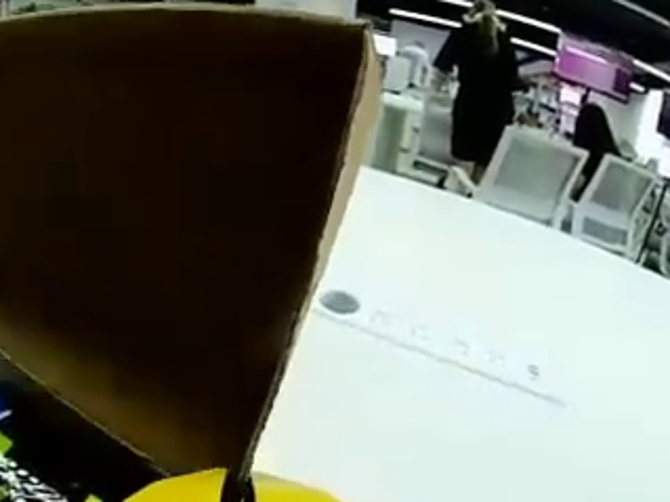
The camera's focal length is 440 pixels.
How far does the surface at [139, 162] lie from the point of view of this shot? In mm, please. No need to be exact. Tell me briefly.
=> Looks like 151 millimetres.
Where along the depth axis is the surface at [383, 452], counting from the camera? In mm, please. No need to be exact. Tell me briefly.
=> The camera is 284 millimetres from the surface at [383, 452].
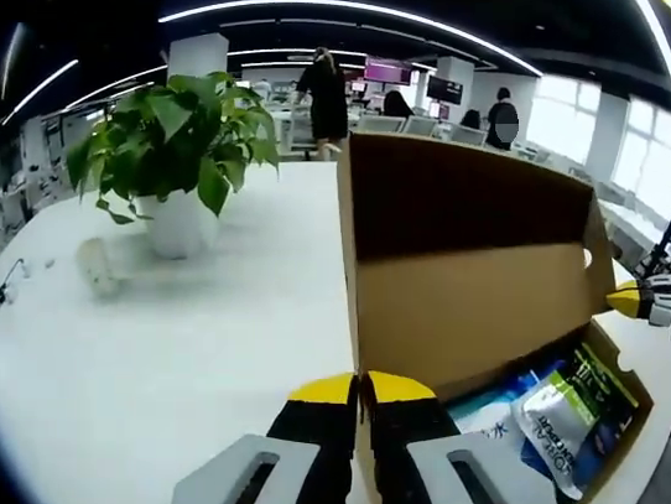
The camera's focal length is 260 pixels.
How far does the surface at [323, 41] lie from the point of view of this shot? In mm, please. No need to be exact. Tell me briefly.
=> Looks like 4650 millimetres.
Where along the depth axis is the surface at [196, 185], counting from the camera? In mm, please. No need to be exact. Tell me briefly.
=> The camera is 329 millimetres from the surface at [196, 185].
